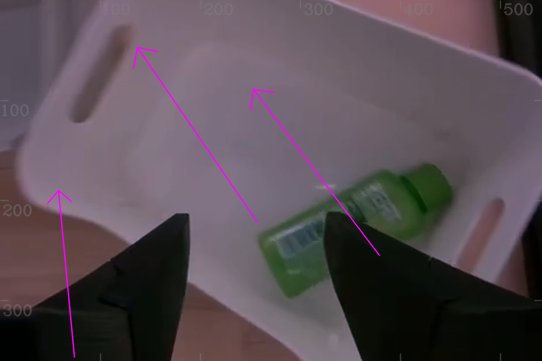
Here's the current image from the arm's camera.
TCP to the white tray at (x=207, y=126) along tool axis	0.14 m
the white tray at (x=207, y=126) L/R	left
